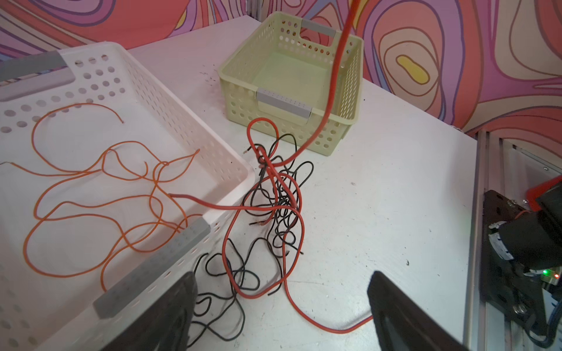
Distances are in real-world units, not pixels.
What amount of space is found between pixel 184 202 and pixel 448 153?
49.5cm

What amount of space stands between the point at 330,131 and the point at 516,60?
1.416ft

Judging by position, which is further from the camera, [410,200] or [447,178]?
[447,178]

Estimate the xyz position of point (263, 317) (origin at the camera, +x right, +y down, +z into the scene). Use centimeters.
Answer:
(-2.0, 14.0, 20.2)

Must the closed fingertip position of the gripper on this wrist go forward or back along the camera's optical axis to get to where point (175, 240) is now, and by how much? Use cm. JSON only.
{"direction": "forward", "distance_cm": 5.8}

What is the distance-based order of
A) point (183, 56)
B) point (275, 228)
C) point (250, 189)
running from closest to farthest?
point (250, 189)
point (275, 228)
point (183, 56)

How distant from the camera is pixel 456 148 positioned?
0.418 m

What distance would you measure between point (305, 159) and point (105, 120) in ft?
1.017

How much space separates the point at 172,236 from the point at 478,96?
0.660 meters

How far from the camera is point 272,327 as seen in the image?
200mm

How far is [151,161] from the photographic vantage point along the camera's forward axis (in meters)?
0.273

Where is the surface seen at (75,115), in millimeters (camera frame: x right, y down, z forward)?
(-298, -76, 282)

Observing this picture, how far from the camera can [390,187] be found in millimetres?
327

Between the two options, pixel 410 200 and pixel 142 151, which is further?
pixel 410 200

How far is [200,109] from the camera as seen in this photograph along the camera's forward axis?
1.156 ft

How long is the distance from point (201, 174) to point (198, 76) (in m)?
0.231

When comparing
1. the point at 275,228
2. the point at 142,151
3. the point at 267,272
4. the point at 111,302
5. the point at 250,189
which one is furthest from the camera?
the point at 142,151

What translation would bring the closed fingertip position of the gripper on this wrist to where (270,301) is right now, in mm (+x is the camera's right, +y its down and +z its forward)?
(-12, 79, 117)

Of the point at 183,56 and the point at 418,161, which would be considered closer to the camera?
the point at 418,161

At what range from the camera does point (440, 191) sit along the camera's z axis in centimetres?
34.2

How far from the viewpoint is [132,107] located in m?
0.317

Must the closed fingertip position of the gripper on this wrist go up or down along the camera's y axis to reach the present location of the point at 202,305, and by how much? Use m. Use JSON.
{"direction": "down", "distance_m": 0.076}

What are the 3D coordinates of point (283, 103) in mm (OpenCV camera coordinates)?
(1, -89, 270)

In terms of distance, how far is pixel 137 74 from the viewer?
0.273 metres

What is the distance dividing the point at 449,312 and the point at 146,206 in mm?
387

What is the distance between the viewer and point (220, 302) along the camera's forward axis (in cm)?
20.3

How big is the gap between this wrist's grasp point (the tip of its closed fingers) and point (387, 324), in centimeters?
4.5
